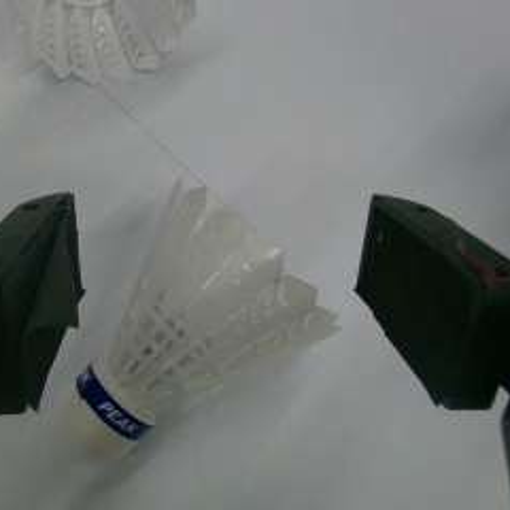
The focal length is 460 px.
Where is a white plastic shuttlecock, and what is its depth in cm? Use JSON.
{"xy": [98, 39], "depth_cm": 17.4}
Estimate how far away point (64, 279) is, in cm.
9.6
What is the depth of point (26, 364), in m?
0.080
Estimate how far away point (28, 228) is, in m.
0.090
